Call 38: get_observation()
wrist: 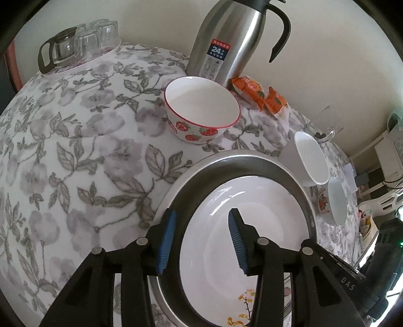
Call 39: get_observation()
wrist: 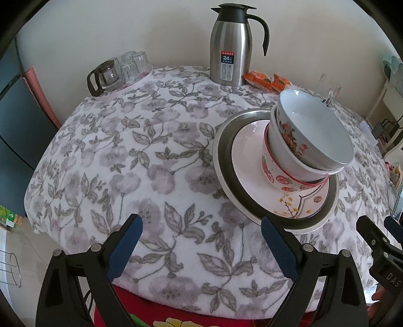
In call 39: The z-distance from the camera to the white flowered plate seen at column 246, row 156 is 8.5 inches.
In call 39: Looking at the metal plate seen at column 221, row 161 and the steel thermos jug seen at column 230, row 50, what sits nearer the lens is the metal plate.
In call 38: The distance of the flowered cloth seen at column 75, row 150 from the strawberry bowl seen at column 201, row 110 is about 8.7 inches.
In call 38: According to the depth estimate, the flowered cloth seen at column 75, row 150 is 6.7 inches from the camera.
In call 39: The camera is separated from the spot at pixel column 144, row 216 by 9.2 inches.
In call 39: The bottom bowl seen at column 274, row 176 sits 7.2 inches from the camera.
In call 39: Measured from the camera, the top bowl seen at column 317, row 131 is 6.2 inches away.
